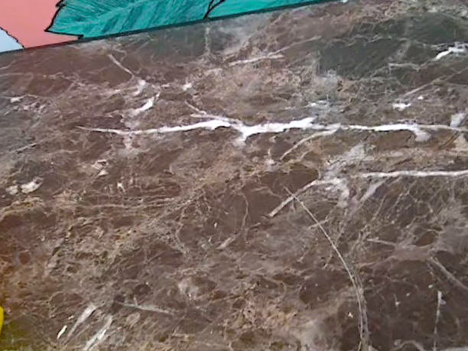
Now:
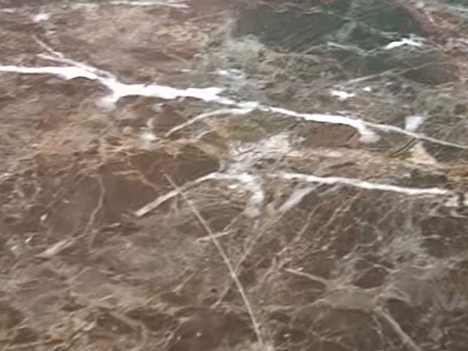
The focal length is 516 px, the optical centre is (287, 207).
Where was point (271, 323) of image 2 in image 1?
[360, 274]
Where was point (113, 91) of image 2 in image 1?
[242, 133]
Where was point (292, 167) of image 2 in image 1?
[367, 168]
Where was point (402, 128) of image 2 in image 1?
[448, 124]
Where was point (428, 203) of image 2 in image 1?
[467, 180]
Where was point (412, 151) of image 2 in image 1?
[455, 142]
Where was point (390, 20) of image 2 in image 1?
[438, 33]
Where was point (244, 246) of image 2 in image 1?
[339, 227]
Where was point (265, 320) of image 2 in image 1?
[356, 272]
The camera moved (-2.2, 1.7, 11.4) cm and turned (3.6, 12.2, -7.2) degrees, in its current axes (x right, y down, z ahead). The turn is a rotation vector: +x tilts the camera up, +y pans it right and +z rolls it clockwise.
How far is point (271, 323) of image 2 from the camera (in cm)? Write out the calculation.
Same point in image 1: (360, 274)
Lens distortion: small, but non-square pixels can throw off triangulation
Depth ≈ 19.2 cm
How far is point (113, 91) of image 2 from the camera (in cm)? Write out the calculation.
Same point in image 1: (242, 133)
Lens distortion: small, but non-square pixels can throw off triangulation
Depth ≈ 26.1 cm
